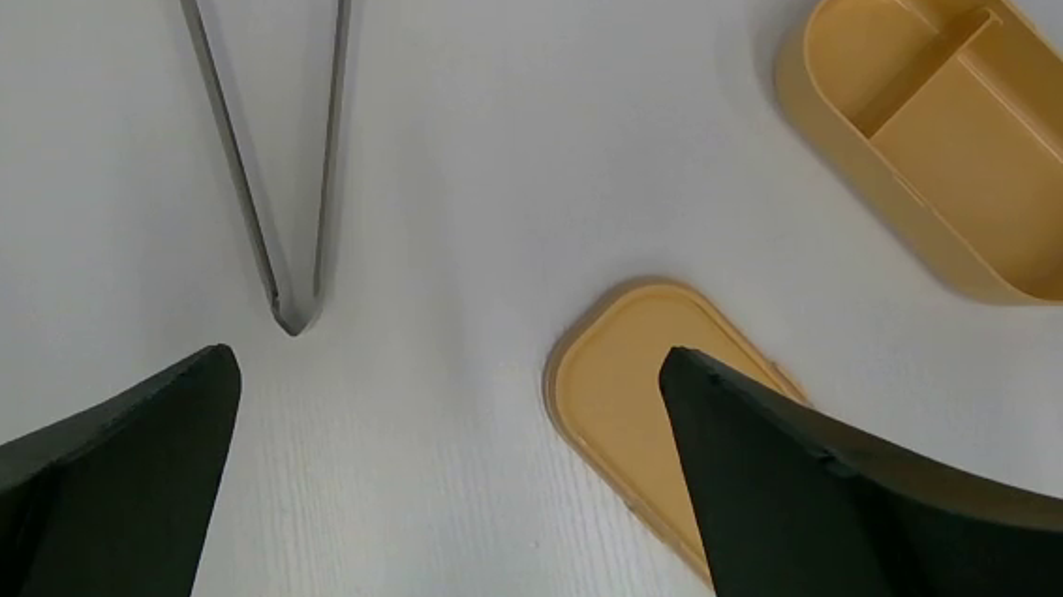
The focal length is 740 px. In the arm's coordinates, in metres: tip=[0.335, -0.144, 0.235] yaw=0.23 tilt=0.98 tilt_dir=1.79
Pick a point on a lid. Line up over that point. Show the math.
Lid: at (605, 408)
Going straight down, the gripper lands at: (451, 362)
Gap right in the image ≈ 0.076 m
Gap up in the image ≈ -0.021 m
Image right, in the arm's axes = (cos(yaw), sin(yaw)) = (cos(0.23), sin(0.23)) = (0.974, 0.228)
Image up, in the arm's axes = (-sin(yaw), cos(yaw)) = (-0.228, 0.974)
Move = gap right · image right + gap up · image up = 0.076 · (0.974, 0.228) + (-0.021) · (-0.228, 0.974) = (0.079, -0.003) m
New position = tip + move = (0.335, -0.144) + (0.079, -0.003) = (0.414, -0.147) m
Distance to move = √(0.079² + (-0.003)²) = 0.079 m
Lined up to begin with (within 0.02 m)? 0.079 ≥ 0.02, so no
